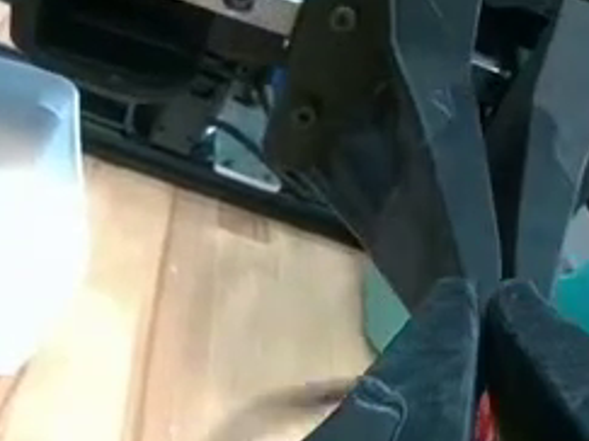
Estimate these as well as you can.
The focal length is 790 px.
The z-distance from the camera to pixel (238, 119) is 0.61 meters.
The distance from the camera to pixel (168, 69) is 0.18 meters.
From the camera's viewpoint, the closer of pixel (321, 81) and pixel (478, 335) is pixel (478, 335).
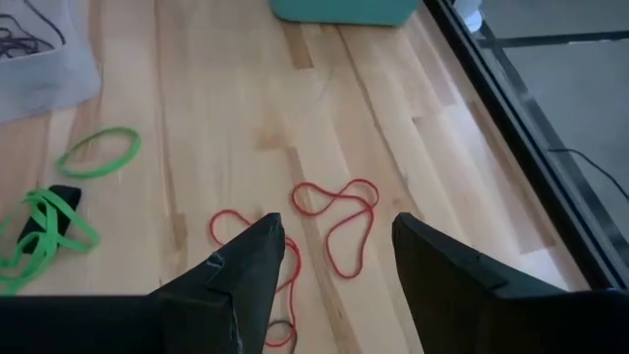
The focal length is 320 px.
The z-distance from the camera to pixel (98, 113) is 0.30 meters.
The distance from the camera to pixel (208, 169) is 0.29 meters.
From the camera's viewpoint, the closer of pixel (410, 188) and pixel (457, 47) is pixel (410, 188).
